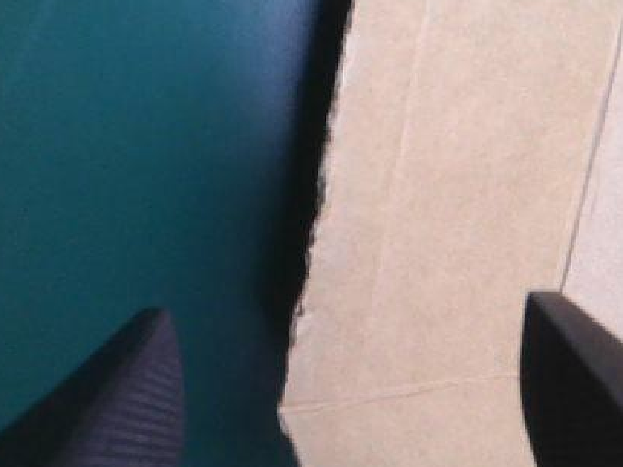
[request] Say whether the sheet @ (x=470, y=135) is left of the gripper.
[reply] no
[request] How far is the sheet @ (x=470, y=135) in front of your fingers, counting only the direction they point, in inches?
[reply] about 4.3 in
